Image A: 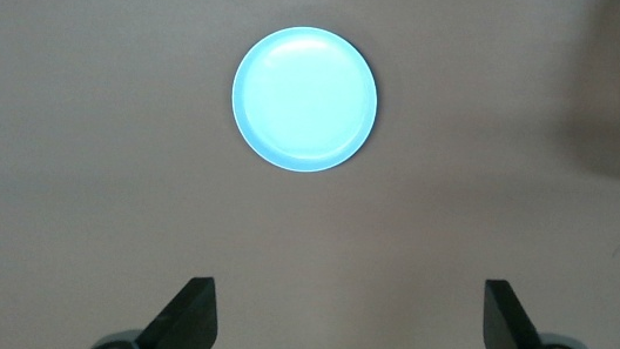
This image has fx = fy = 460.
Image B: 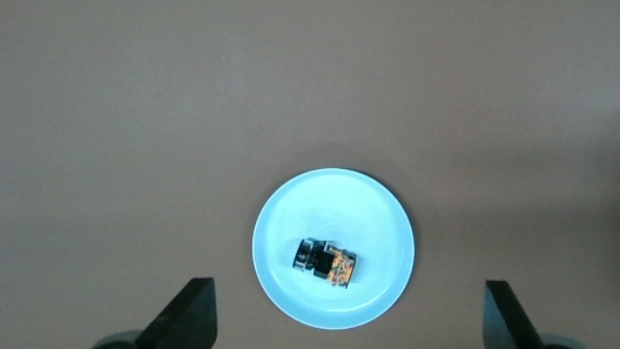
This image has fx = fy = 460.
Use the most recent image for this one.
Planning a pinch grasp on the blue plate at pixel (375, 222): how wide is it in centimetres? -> 19
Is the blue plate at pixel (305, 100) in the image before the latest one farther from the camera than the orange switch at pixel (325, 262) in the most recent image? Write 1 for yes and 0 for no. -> 1
